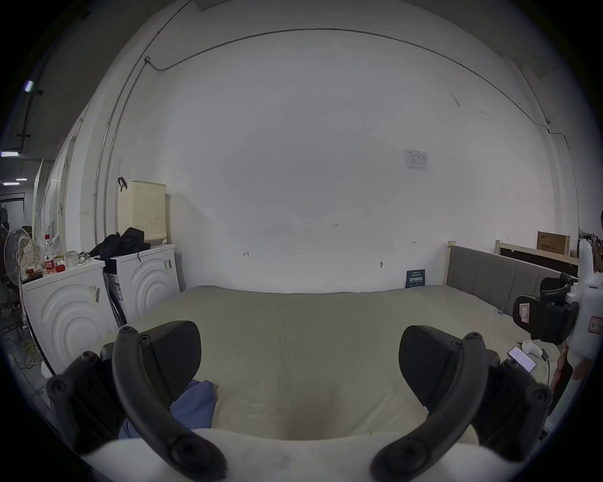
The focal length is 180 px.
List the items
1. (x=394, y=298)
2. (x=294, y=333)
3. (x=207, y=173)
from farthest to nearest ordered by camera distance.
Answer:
(x=207, y=173) > (x=394, y=298) > (x=294, y=333)

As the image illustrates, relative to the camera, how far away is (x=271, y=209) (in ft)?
3.900

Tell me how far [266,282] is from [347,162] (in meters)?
1.023

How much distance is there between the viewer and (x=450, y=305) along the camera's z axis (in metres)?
0.752

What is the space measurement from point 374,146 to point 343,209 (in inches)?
20.90

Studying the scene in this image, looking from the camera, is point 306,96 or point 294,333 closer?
point 294,333

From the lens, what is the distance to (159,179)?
121.4 centimetres

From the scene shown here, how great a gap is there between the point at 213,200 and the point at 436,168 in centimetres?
175.0

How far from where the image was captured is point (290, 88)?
1.070 meters

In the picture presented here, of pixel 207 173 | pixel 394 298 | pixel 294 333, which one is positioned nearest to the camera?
pixel 294 333

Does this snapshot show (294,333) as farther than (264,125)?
No

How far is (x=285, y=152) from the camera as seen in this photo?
1139 millimetres

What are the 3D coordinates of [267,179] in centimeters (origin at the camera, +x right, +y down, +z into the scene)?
(-23.7, -42.9, 116.7)

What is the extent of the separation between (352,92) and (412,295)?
157.6cm

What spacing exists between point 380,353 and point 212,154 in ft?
5.243

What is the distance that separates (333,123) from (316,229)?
791 mm

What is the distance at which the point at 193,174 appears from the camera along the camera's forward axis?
3.931 ft

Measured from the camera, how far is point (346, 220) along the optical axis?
1172 millimetres

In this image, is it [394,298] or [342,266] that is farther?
[342,266]

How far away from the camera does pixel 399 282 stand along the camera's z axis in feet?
3.910

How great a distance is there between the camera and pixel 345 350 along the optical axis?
57.1 cm

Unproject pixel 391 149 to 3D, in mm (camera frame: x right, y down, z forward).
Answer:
(661, -681, 1096)

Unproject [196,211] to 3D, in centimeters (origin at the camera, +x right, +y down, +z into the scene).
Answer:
(-82.1, -23.9, 122.9)
